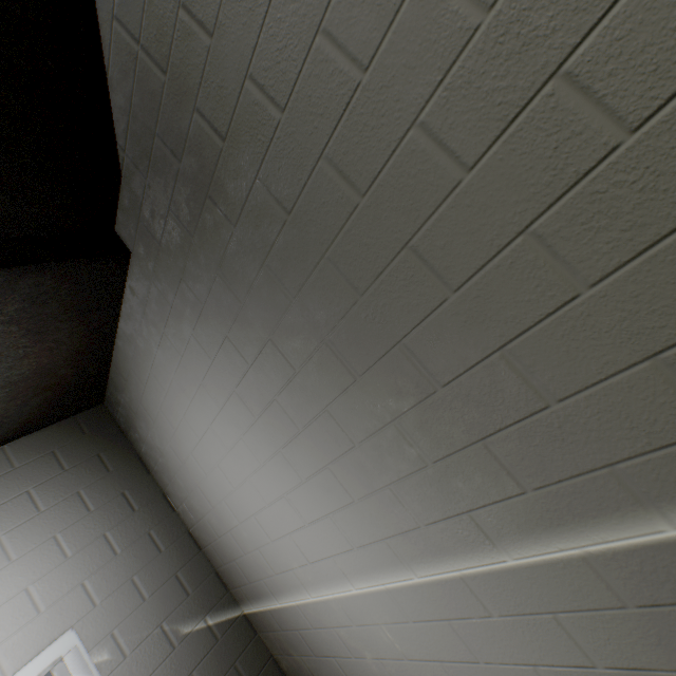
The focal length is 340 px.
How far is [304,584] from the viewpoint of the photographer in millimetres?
1711

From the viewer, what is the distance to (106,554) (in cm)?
215

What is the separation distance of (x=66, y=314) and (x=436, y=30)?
1.90 m

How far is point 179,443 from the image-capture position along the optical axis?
2055 mm

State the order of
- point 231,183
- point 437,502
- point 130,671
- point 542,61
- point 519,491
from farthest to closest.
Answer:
point 130,671 > point 231,183 > point 437,502 > point 519,491 > point 542,61

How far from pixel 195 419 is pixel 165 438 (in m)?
0.52

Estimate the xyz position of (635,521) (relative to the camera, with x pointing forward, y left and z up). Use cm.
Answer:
(74, -65, -40)

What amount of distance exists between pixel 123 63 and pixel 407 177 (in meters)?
1.22

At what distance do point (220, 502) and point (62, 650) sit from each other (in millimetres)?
1084

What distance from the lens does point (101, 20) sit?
1222mm

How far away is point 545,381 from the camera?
0.75m

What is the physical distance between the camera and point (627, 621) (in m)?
0.82

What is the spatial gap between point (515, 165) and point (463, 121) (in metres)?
0.14

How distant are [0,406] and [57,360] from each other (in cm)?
39

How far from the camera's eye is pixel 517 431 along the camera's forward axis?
83cm

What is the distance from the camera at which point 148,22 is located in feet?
3.59

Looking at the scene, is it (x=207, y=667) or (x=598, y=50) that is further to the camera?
(x=207, y=667)

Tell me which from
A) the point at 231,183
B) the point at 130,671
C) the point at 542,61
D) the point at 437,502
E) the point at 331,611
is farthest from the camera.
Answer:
the point at 130,671

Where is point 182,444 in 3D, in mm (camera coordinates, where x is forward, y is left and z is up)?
(2031, 936, -638)

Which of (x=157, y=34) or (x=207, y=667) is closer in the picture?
(x=157, y=34)

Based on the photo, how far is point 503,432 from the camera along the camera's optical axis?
33.4 inches

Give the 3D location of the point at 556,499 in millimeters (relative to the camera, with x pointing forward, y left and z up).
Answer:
(827, -533, -394)

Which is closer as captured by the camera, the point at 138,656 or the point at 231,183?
the point at 231,183
